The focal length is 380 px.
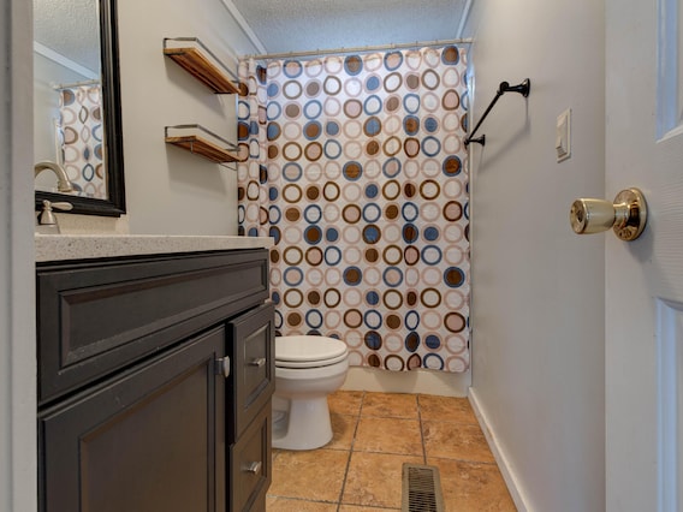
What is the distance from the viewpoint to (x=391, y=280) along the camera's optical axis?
2.18 meters

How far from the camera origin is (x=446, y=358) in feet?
7.14

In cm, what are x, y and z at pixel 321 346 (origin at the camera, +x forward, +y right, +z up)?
(183, -10, -44)

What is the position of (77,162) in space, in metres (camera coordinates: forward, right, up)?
(1.10, -0.79, 0.28)

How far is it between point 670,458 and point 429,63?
2.12 metres

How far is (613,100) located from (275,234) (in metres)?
1.88

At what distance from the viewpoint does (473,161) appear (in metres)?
2.10

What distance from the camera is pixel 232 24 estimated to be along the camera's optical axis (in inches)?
82.9

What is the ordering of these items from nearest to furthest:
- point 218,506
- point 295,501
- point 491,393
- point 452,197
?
point 218,506 < point 295,501 < point 491,393 < point 452,197

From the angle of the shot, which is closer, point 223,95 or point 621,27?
point 621,27

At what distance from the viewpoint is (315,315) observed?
2241mm

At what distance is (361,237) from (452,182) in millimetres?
585

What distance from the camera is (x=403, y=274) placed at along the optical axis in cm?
217

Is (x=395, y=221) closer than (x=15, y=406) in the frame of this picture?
No

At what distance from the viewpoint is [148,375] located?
0.59m

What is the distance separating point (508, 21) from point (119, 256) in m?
1.58

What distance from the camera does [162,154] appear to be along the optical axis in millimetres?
1529

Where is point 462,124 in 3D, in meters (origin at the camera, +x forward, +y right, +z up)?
(2.10, 0.66, 0.72)

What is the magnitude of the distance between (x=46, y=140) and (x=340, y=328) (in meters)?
1.66

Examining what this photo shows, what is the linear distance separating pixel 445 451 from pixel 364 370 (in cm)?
76

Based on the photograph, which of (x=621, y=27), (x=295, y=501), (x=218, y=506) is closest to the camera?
(x=621, y=27)

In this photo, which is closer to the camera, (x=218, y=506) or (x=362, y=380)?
(x=218, y=506)

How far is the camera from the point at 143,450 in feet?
1.93
